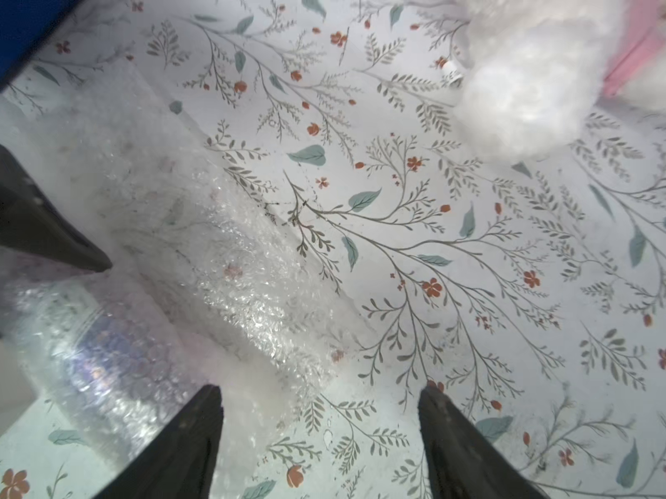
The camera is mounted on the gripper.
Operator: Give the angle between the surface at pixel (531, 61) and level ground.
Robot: 15 degrees
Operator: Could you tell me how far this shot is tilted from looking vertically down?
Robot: 15 degrees
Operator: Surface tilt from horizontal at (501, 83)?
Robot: 37 degrees
